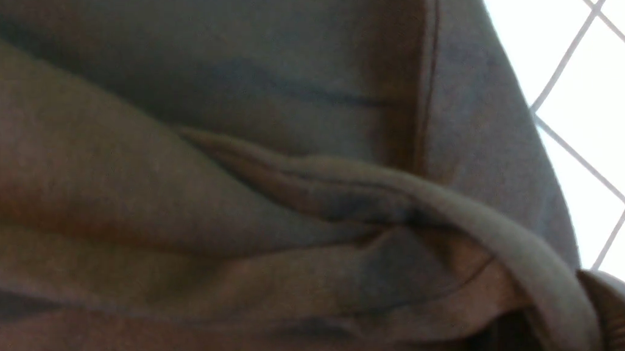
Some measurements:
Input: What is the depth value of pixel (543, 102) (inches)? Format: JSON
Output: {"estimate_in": 6.5}
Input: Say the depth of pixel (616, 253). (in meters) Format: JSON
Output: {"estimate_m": 0.174}
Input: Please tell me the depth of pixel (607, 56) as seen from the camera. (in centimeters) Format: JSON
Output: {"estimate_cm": 17.0}
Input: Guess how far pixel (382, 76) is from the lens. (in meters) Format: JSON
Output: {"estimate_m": 0.149}
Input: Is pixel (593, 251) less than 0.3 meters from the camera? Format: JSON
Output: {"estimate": true}
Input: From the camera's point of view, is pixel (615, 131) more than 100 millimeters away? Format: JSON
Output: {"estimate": true}
